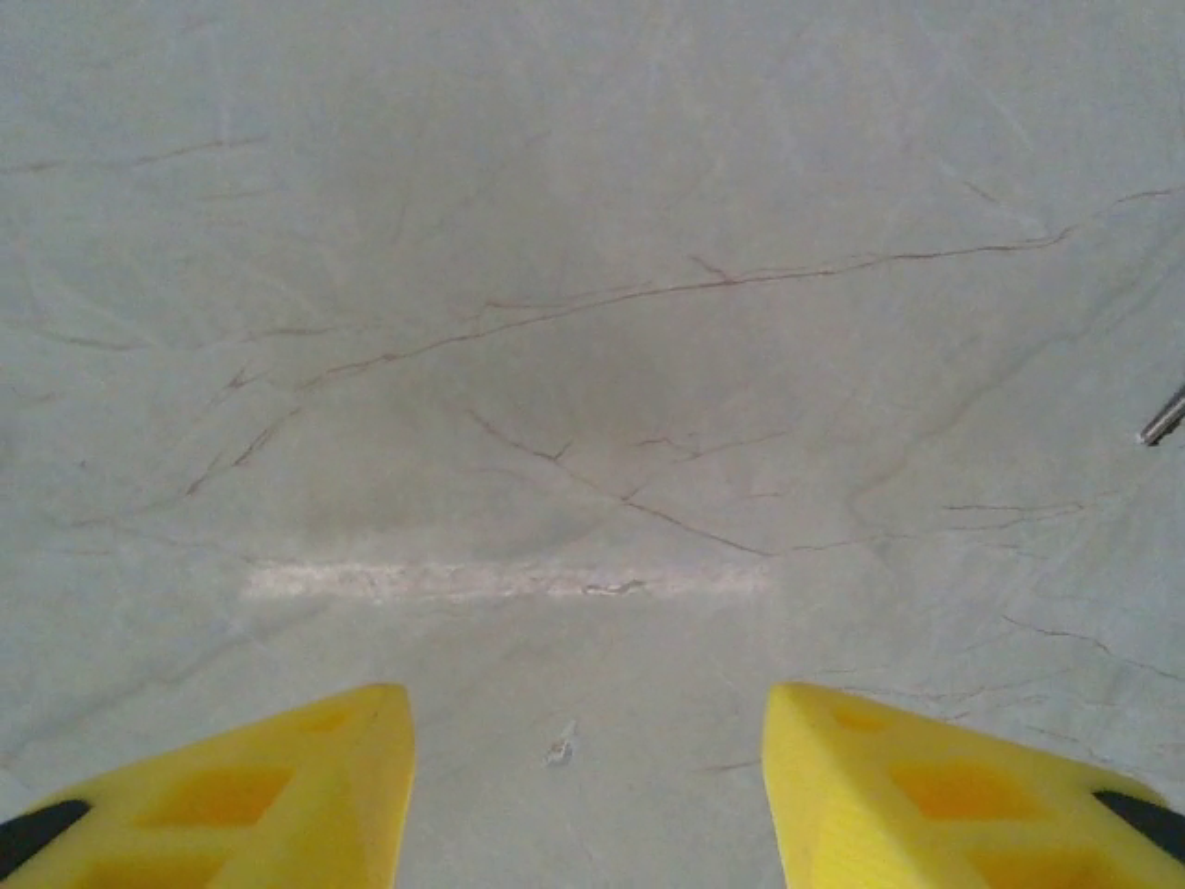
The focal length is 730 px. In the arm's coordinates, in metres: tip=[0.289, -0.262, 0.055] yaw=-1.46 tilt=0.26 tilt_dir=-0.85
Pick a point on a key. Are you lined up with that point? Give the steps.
Key: pixel (1163, 415)
Going straight down, the gripper lands at: (540, 586)
Offset right in the image ≈ 0.122 m
Offset up in the image ≈ 0.025 m
Image right, in the arm's axes = (cos(yaw), sin(yaw)) = (cos(-1.46), sin(-1.46)) = (0.111, -0.994)
Image up, in the arm's axes = (-sin(yaw), cos(yaw)) = (0.994, 0.111)
Move = offset right × image right + offset up × image up = 0.122 × (0.111, -0.994) + 0.025 × (0.994, 0.111) = (0.038, -0.118) m
New position = tip + move = (0.289, -0.262) + (0.038, -0.118) = (0.327, -0.380) m
Length of the move = √(0.038² + (-0.118)²) = 0.124 m
Lined up (within 0.02 m)? 0.124 ≥ 0.02, so no
